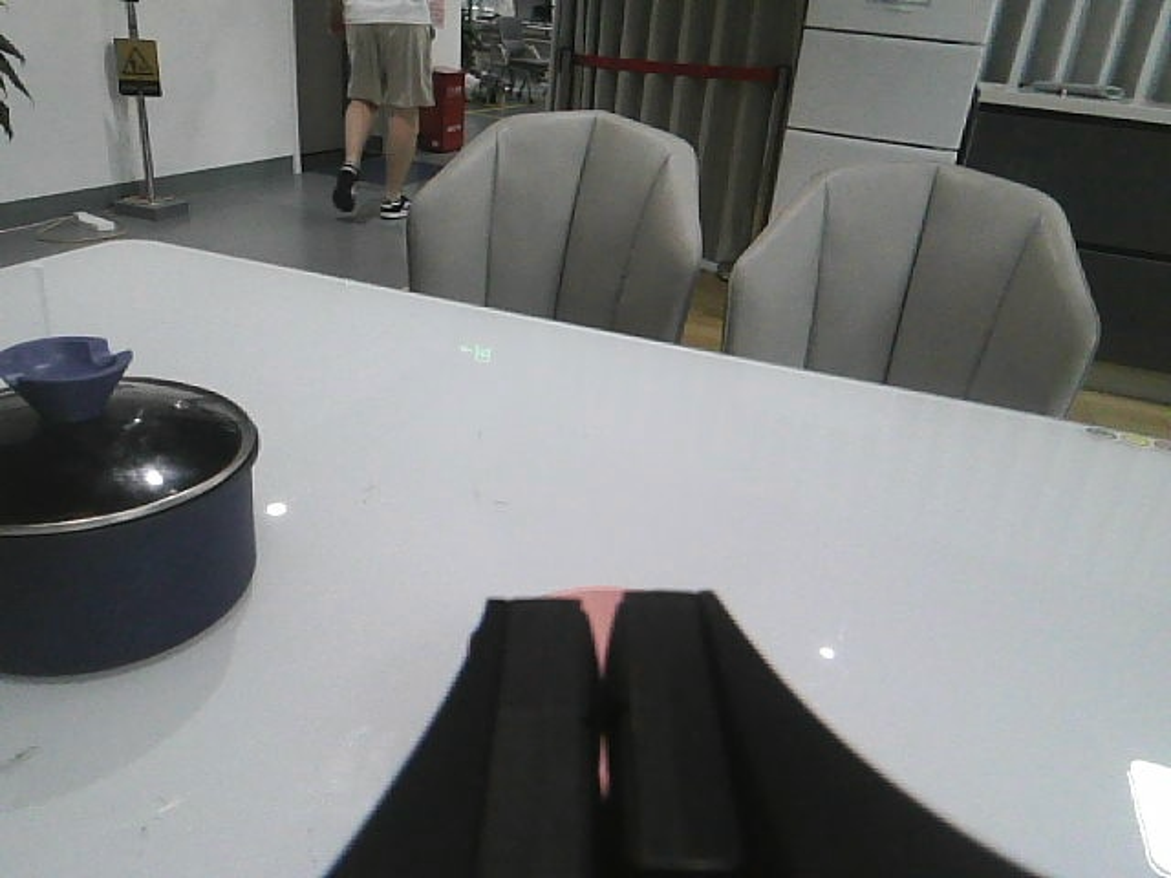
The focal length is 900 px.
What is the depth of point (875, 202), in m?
1.29
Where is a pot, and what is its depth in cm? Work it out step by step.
Position in the image: (128, 531)
Edges: (128, 352), (128, 661)
Apparent size = 661 − 352 = 309 px
Actual size ≈ 15.5 cm
Distance from the camera = focal length × actual size ÷ apparent size = 900 × 15.5 ÷ 309 = 45.1 cm
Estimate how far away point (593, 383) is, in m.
0.84
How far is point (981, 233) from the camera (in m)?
1.24
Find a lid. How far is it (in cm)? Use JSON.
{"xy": [169, 439], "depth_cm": 47.7}
